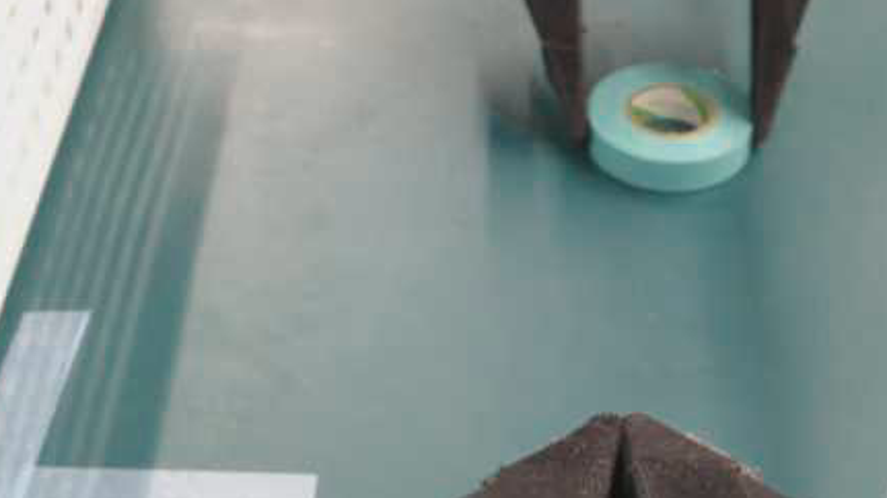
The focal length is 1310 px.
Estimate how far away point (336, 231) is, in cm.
38.5
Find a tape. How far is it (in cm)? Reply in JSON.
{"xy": [673, 132], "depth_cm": 41.6}
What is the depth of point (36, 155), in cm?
38.0
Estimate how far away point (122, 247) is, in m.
0.376
